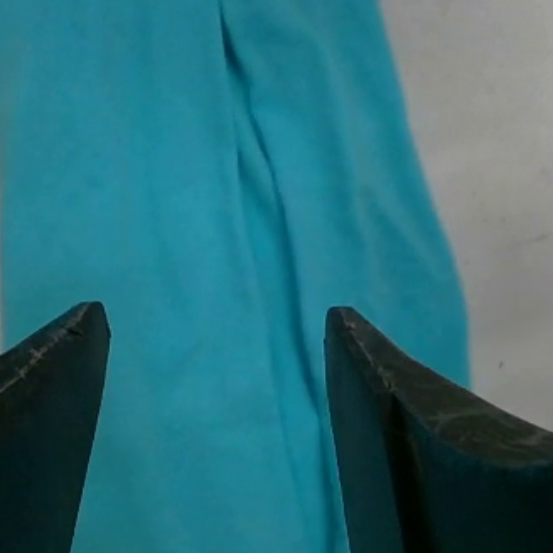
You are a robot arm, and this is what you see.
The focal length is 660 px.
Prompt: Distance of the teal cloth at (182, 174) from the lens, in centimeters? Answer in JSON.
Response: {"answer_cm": 29.2}

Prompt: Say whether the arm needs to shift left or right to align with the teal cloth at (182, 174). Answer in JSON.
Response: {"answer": "left"}

